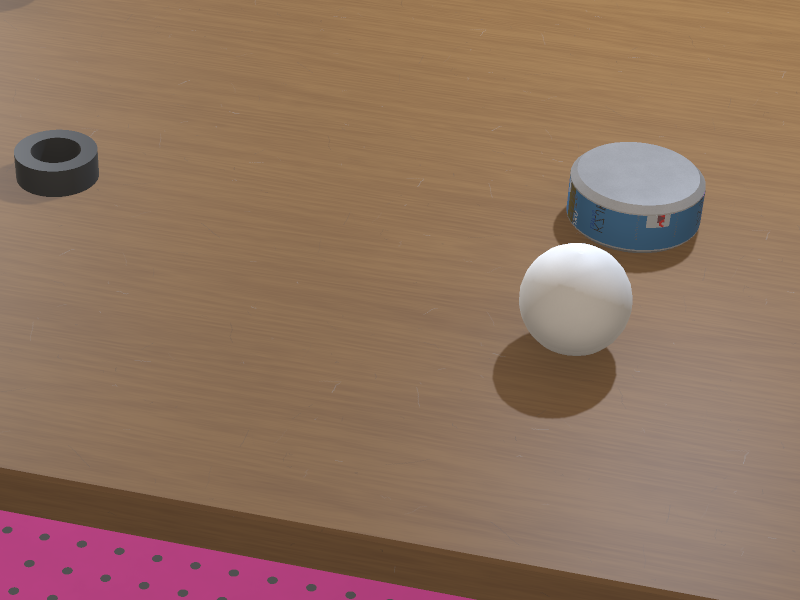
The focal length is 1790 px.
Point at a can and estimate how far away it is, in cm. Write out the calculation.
Position in the image: (635, 197)
Edge pixels: (569, 189), (702, 205)
Size in the image = √((702 − 569)² + (205 − 189)²) = 134 px
Real size ≈ 8.3 cm
Distance = focal length × real size ÷ size in the image = 1790 × 8.3 ÷ 134 = 110.9 cm
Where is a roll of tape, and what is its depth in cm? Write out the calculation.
Position in the image: (56, 163)
Edge pixels: (15, 163), (97, 163)
Size in the image = 97 − 15 = 82 px
Real size ≈ 5.1 cm
Distance = focal length × real size ÷ size in the image = 1790 × 5.1 ÷ 82 = 111.3 cm
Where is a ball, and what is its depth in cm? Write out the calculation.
Position in the image: (575, 299)
Edge pixels: (536, 259), (615, 338)
Size in the image = √((615 − 536)² + (338 − 259)²) = 112 px
Real size ≈ 6.2 cm
Distance = focal length × real size ÷ size in the image = 1790 × 6.2 ÷ 112 = 99.1 cm
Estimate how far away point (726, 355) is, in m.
1.028
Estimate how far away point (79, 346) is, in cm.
100.9
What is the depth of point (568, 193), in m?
1.132
